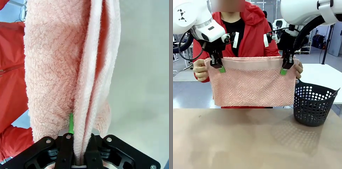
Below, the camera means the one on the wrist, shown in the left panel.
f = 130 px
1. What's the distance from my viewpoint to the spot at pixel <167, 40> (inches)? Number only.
15.6
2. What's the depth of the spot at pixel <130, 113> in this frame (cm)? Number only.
50.2
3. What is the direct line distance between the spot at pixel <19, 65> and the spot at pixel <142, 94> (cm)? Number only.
47.4
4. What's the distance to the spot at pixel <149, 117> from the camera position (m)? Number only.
0.475
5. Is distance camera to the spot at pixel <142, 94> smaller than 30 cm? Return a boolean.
false
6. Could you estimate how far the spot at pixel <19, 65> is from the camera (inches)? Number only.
16.1
